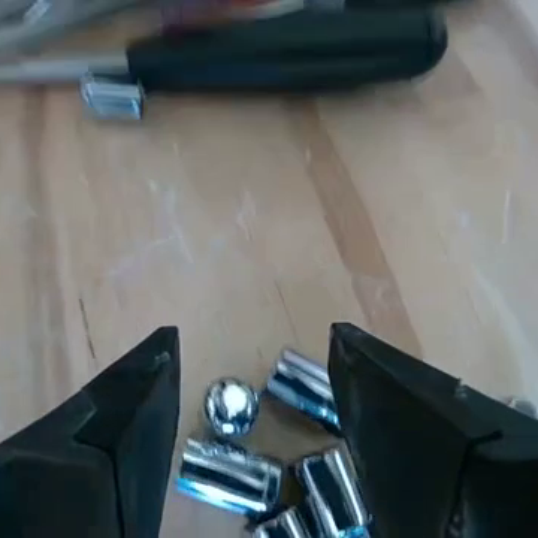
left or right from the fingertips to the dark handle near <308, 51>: Right
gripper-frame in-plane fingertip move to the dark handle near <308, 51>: Right 1.0 inches, up 2.6 inches
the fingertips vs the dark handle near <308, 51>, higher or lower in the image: Lower
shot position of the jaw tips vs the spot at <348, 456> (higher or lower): Higher
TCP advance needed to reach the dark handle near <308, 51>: 3.7 inches
